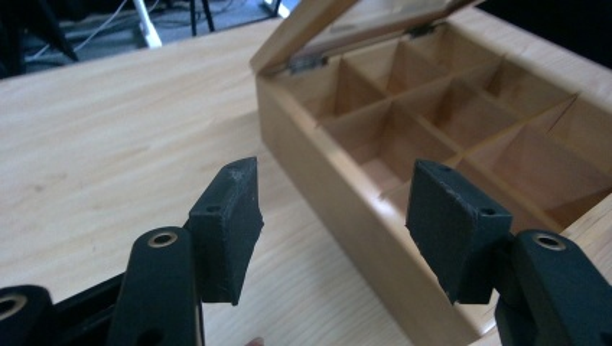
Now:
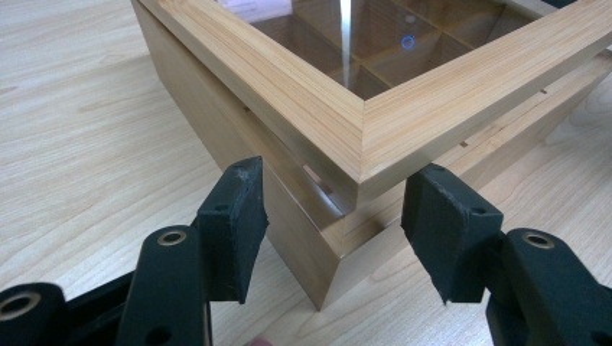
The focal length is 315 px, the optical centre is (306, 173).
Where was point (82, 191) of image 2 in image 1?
hidden
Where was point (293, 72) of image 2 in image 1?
hidden
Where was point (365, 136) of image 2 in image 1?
hidden
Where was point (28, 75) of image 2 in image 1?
[156, 136]
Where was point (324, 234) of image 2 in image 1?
[466, 314]
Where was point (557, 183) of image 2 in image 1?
out of view
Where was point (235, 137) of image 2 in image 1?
[368, 217]
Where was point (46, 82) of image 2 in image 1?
[171, 142]
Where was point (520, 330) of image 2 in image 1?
on the gripper
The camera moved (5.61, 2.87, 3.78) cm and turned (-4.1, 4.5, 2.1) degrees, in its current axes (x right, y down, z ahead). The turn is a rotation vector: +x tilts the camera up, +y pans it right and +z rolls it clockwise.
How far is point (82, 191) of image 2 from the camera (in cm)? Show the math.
Match in image 1: hidden, so can't triangulate
Estimated depth ≈ 19.7 cm
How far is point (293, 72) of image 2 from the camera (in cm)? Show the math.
Match in image 1: hidden, so can't triangulate
Estimated depth ≈ 10.1 cm
